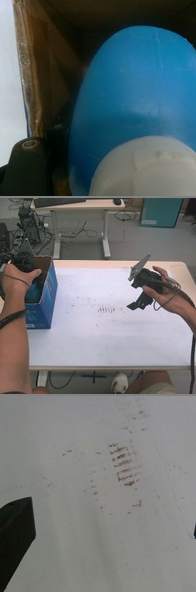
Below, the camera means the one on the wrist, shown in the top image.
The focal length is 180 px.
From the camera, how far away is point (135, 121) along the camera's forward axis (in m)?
0.066

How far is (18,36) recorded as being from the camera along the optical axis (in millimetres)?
82

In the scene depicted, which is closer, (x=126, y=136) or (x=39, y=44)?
(x=126, y=136)

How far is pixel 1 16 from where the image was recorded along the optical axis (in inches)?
9.80

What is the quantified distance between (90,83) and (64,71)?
53 mm

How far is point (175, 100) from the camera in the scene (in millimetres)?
67

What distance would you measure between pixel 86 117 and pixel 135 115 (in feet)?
0.065

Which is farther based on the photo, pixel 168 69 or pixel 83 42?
pixel 83 42

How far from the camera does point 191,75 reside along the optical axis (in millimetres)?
70

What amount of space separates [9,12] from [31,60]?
20.6 cm

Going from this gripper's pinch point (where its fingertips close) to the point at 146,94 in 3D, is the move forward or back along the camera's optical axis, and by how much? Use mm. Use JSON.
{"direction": "back", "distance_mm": 45}

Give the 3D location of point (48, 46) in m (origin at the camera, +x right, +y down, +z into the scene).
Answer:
(-0.028, -0.030, 0.106)

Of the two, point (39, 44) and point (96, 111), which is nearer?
point (96, 111)

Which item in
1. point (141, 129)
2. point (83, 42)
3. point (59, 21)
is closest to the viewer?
point (141, 129)

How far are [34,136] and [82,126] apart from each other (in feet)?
0.067

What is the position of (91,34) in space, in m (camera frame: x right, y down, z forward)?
(-0.007, -0.080, 0.226)

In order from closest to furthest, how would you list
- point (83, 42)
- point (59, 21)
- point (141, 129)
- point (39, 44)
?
point (141, 129) < point (39, 44) < point (59, 21) < point (83, 42)

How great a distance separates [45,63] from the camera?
0.102m

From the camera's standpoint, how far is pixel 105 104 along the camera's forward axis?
70mm

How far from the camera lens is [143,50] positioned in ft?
0.240

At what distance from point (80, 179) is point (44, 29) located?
3.09 inches

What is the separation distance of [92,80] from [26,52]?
0.034 metres

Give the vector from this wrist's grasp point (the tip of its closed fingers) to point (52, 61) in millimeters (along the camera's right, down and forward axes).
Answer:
(-49, -30, 1)

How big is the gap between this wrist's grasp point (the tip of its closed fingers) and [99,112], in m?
0.046

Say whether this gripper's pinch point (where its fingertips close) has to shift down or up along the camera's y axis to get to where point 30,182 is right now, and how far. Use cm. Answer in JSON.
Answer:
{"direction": "down", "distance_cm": 1.7}

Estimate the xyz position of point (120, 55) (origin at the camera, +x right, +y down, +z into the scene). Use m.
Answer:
(0.010, -0.018, 0.074)

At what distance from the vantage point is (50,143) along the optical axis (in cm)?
7.6
